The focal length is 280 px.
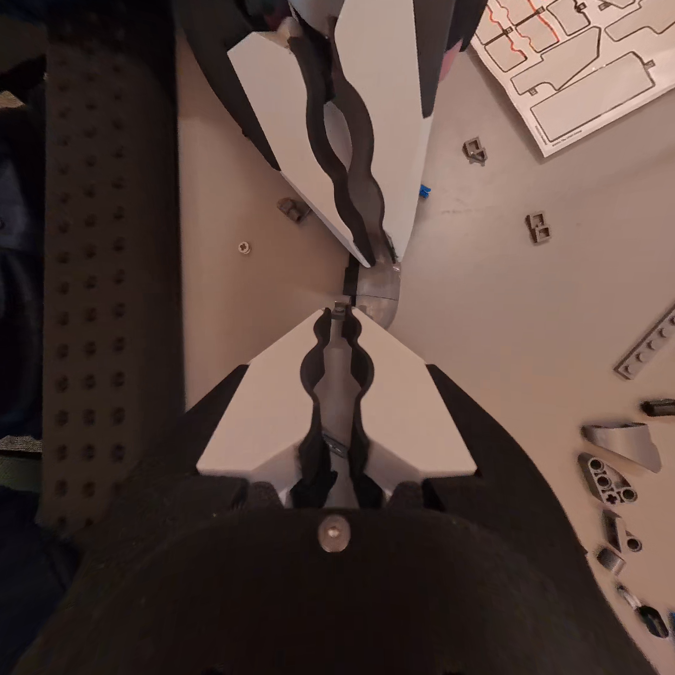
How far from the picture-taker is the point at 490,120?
0.169 meters

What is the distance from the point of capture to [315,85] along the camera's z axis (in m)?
0.107

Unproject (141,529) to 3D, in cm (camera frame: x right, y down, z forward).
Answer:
(-3.7, 3.6, 5.3)

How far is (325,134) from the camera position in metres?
0.128

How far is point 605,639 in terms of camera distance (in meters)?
0.042

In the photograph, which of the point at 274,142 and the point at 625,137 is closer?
the point at 274,142

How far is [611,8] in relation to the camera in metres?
0.158

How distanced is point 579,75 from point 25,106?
1.824 ft

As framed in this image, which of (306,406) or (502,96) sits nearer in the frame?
(306,406)

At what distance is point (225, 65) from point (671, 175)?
223 millimetres

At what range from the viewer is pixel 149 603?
0.041 m

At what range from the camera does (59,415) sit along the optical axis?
0.183 metres

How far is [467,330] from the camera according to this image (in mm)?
162

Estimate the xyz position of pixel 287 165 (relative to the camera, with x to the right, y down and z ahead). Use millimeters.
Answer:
(-22, -76, 125)

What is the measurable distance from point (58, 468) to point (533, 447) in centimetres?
28.3

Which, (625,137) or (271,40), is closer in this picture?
(271,40)

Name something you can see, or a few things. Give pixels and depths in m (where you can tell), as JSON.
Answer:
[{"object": "black mat", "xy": [109, 255], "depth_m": 0.185}, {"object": "small grey clip", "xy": [340, 313]}, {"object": "sticker sheet", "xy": [584, 73], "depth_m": 0.157}]

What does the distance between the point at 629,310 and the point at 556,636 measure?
0.567 ft
